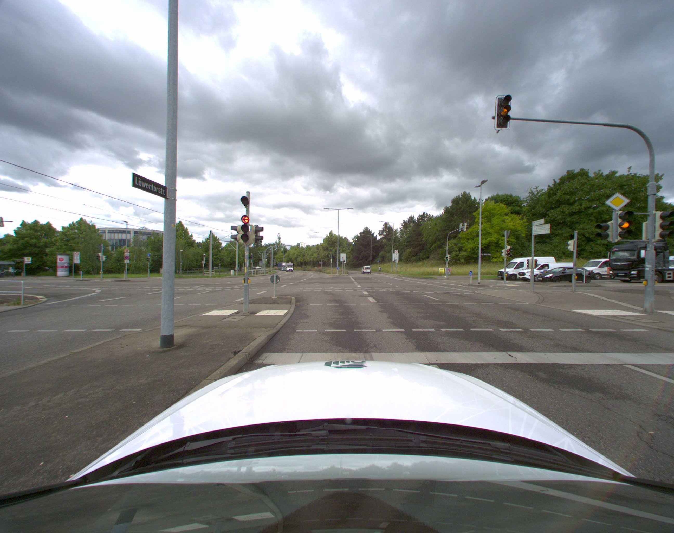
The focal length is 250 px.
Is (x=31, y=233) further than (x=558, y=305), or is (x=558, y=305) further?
(x=31, y=233)

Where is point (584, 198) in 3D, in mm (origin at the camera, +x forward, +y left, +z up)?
(42125, -40575, 11022)

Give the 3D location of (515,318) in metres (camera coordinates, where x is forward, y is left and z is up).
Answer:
(7.19, -4.96, -1.49)

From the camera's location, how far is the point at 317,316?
25.1ft

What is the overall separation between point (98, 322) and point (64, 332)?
112 centimetres

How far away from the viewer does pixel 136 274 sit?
4621cm

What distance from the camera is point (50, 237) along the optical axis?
54.9 metres

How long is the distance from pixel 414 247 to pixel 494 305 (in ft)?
210

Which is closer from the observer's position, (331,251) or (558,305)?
(558,305)

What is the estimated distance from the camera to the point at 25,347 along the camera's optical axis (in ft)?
16.3

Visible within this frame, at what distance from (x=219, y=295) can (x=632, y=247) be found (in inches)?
1295

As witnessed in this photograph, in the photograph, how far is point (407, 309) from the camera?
875 cm

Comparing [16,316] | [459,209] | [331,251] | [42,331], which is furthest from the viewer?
[331,251]

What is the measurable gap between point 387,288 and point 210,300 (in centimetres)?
1094

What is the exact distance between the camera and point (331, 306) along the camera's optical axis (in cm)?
964

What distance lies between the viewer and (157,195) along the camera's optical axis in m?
4.16

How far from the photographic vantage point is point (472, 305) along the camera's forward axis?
9.41 metres

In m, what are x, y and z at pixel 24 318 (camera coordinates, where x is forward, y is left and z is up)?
(7.75, 9.75, -1.63)

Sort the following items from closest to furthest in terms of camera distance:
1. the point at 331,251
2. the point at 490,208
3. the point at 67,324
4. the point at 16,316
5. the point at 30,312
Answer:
the point at 67,324 < the point at 16,316 < the point at 30,312 < the point at 490,208 < the point at 331,251

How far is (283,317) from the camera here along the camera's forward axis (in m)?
7.38

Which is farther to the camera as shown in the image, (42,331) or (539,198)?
(539,198)

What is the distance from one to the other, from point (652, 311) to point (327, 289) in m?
13.8

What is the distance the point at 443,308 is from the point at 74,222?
7655cm
